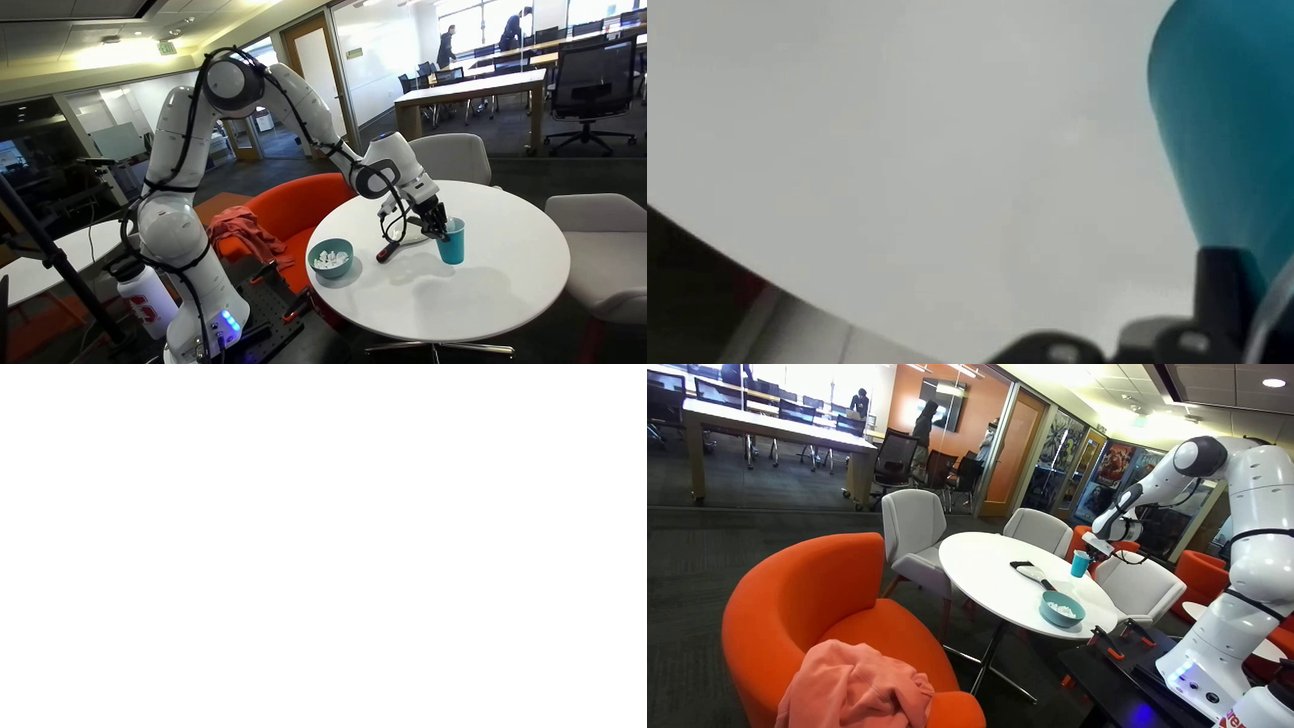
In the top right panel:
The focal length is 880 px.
pixel (1132,352) depth estimate ... 130 mm
sensor-to-pixel (1108,149) distance ... 321 mm
pixel (829,131) depth (from camera) ... 309 mm
